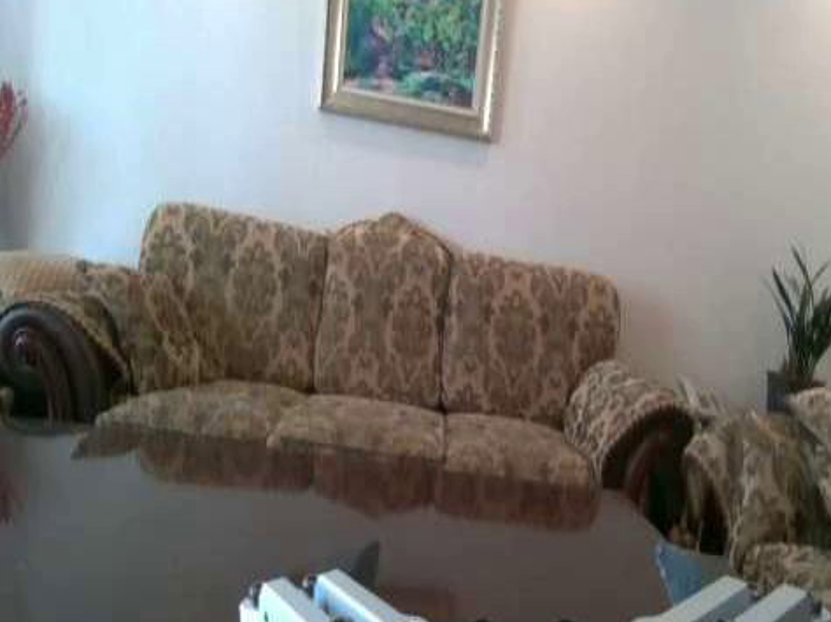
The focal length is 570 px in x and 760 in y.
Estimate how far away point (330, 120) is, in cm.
268.0
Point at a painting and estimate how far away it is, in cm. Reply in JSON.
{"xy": [412, 44], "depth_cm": 266.1}
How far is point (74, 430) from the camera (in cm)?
142.2
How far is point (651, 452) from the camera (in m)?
1.944
